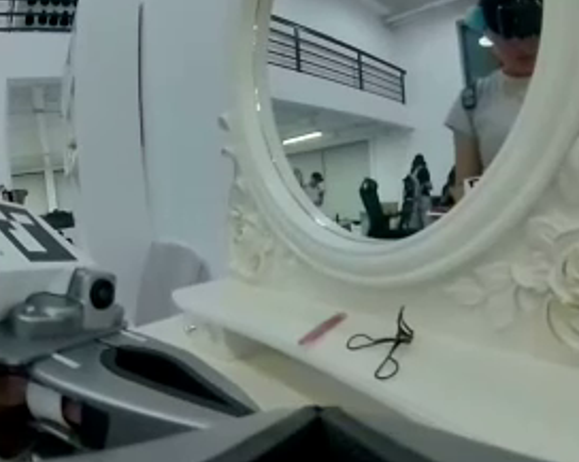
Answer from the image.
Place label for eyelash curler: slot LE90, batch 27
Now determine: the point at (x=279, y=222) or the point at (x=490, y=250), which is farther from the camera? Answer: The point at (x=279, y=222) is further away.
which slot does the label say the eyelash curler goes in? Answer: The label says slot LE90.
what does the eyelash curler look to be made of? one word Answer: metal
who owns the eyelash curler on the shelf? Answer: Can't tell who owns it from a photo.
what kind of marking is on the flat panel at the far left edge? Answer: blocky black and white marker
